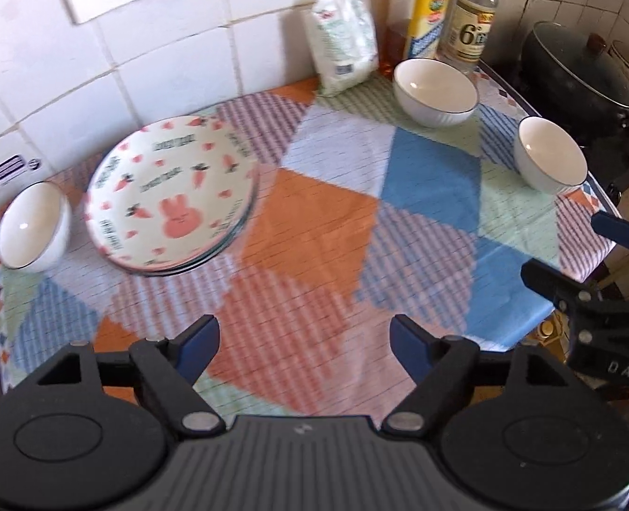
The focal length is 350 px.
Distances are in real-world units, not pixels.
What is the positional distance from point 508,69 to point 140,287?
806 mm

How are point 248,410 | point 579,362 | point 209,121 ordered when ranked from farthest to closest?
point 209,121 → point 248,410 → point 579,362

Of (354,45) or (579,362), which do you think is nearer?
(579,362)

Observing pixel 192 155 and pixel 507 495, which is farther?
pixel 192 155

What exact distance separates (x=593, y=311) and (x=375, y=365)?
22.0 centimetres

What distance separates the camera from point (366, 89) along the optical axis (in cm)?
47.1

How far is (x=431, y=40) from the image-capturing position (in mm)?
411

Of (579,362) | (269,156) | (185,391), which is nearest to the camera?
(185,391)

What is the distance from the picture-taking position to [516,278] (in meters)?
0.356

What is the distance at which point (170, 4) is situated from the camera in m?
0.289

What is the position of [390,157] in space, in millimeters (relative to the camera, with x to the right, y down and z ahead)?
(95, -122, 419)

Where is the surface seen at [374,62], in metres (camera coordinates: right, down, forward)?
(0.088, -0.273, 0.440)

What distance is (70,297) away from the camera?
338 millimetres

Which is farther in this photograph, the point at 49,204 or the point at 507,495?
the point at 49,204

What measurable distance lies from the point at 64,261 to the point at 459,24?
660mm

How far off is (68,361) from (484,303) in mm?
368

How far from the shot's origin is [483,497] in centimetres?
4.1

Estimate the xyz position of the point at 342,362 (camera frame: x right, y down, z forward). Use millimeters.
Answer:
(27, 102, 321)

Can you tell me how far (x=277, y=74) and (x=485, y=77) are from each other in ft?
1.196

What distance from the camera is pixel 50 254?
1.020 ft

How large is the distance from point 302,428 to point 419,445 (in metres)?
0.022

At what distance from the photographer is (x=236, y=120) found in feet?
1.434

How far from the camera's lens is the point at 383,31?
0.430m
